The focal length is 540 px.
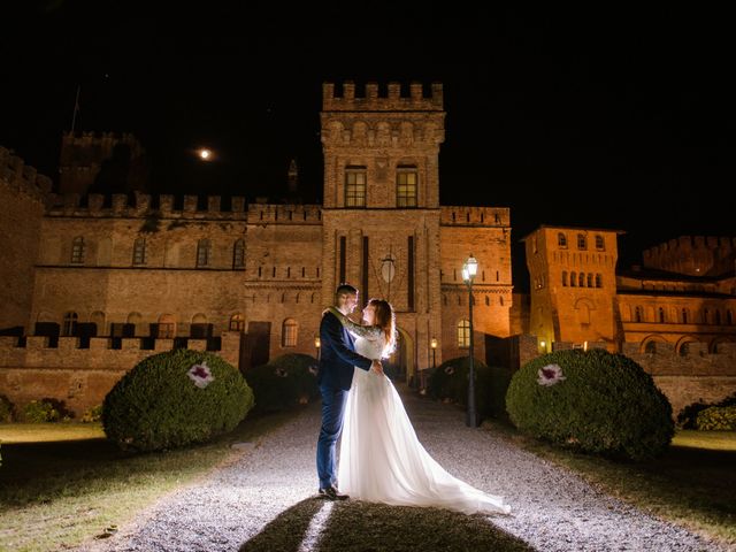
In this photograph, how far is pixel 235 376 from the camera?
40.4 feet

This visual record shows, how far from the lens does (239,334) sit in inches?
919

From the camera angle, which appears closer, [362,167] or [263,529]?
[263,529]

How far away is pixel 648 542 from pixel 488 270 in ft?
95.5

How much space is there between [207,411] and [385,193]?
20.4 meters

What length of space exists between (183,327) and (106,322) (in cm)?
467

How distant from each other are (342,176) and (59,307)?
1928cm

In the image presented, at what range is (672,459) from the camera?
1125cm

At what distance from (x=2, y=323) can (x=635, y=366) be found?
31.4 m

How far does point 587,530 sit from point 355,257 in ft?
78.9

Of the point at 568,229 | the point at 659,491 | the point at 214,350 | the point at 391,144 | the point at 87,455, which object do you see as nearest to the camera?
the point at 659,491

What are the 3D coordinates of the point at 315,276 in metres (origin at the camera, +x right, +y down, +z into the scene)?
(-3.17, 0.03, 32.75)

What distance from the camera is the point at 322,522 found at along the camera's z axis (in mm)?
5184

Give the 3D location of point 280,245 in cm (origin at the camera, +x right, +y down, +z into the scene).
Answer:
(-541, -187, 3322)

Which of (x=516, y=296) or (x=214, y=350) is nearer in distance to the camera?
(x=214, y=350)

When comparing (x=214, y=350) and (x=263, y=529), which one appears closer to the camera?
(x=263, y=529)

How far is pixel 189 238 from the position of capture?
114ft

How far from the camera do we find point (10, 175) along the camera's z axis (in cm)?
2927

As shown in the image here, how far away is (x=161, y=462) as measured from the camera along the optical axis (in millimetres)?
8820

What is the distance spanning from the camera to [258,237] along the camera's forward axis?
33281 mm

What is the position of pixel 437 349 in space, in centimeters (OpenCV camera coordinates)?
(360, 377, 2791)

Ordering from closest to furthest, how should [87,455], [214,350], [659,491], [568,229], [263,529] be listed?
[263,529], [659,491], [87,455], [214,350], [568,229]

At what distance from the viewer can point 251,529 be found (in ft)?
16.5
